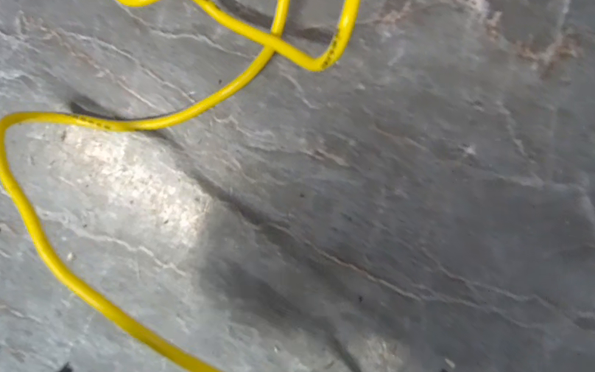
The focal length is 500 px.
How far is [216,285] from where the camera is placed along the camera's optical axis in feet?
0.449

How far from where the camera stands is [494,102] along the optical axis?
119 millimetres

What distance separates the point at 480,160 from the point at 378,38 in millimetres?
36

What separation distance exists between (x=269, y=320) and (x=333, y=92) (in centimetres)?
6.0

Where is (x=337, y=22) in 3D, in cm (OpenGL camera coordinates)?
(0.9, 3.8, -11.8)

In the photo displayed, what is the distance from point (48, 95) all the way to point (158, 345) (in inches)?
2.85

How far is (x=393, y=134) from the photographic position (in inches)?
4.83

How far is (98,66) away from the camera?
0.416 ft

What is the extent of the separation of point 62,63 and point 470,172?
0.358 feet

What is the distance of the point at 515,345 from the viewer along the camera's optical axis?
0.131 metres

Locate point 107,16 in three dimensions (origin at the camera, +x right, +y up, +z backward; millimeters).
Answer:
(-51, 43, -123)

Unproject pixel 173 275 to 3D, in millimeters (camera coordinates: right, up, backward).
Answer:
(-35, -22, -138)

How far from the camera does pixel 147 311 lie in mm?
141

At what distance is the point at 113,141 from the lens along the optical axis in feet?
0.430

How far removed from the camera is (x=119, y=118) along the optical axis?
0.129m

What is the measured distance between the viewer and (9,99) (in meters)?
0.132

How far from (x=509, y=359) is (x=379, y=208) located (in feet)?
0.152

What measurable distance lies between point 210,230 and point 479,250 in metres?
0.067
